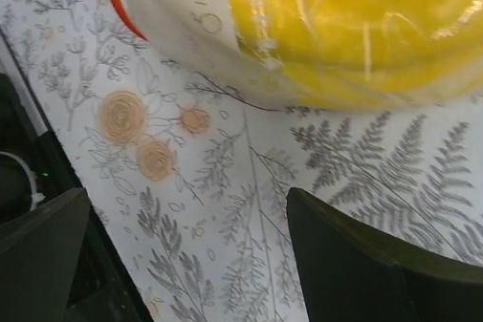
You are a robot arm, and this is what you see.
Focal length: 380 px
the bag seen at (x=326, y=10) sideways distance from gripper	5.2 centimetres to the right
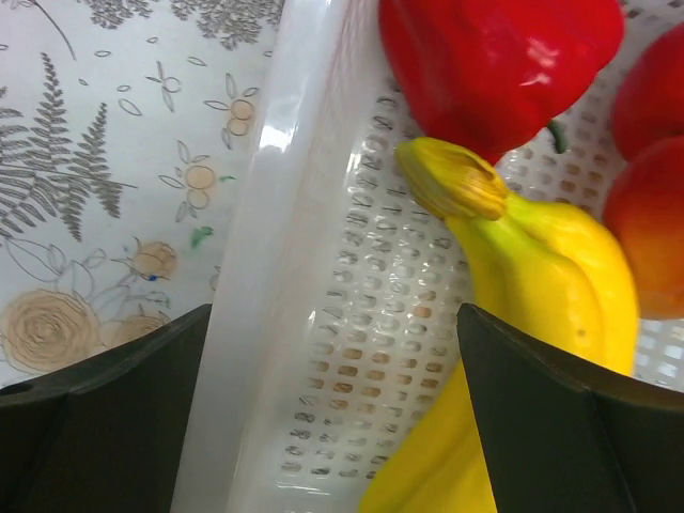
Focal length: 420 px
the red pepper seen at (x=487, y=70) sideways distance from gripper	5.5 centimetres to the right
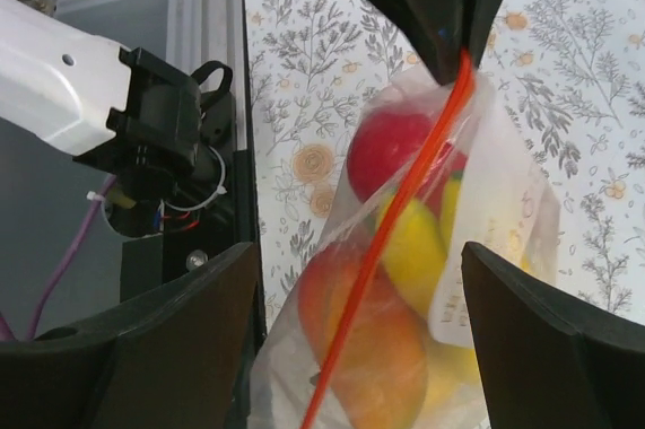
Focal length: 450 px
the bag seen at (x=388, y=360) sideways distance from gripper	1.4 centimetres to the right
